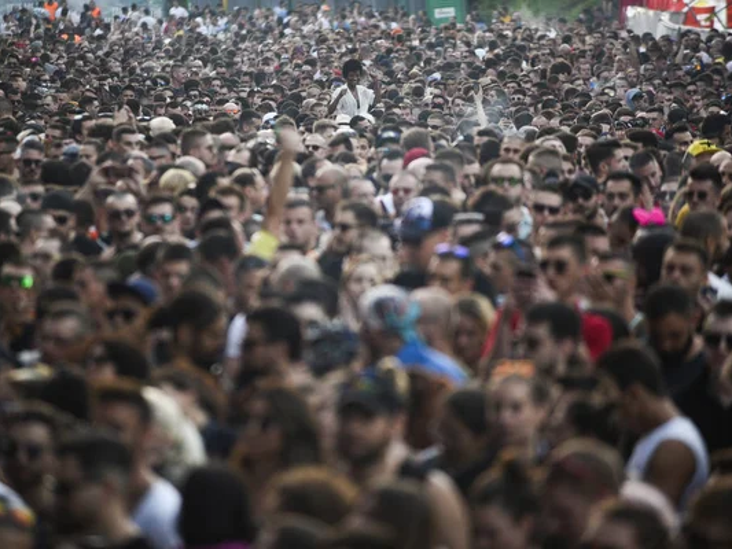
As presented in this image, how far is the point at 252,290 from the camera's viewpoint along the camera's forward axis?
8.37m

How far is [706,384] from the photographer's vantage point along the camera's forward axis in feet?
23.5

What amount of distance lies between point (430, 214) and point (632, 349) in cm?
310

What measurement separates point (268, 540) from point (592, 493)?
4.42 feet

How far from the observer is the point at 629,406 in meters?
6.26

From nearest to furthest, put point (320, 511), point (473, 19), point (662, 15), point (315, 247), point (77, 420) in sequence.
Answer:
point (320, 511) < point (77, 420) < point (315, 247) < point (662, 15) < point (473, 19)

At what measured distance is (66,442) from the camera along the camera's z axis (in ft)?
17.2

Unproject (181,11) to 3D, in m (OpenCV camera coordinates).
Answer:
(-6.03, -8.61, 49.80)

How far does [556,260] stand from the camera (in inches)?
320

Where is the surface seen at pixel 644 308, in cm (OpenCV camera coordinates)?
(138, 17, 752)

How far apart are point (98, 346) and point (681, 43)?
28.8 meters

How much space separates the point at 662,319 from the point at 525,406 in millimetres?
1630

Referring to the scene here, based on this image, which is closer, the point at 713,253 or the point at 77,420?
the point at 77,420

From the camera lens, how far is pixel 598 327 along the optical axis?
24.4 ft

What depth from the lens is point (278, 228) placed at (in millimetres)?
10011

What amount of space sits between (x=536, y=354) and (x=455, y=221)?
2793 mm

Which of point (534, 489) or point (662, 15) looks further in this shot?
point (662, 15)

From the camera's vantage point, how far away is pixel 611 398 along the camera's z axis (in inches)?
242

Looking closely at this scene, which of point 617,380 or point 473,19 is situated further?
point 473,19

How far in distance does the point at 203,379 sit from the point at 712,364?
2551 mm

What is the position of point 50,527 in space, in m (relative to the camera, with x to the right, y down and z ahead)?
(-1.16, 0.93, 5.59)

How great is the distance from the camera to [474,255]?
897 centimetres

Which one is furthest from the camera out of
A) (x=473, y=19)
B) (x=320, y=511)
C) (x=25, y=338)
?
(x=473, y=19)
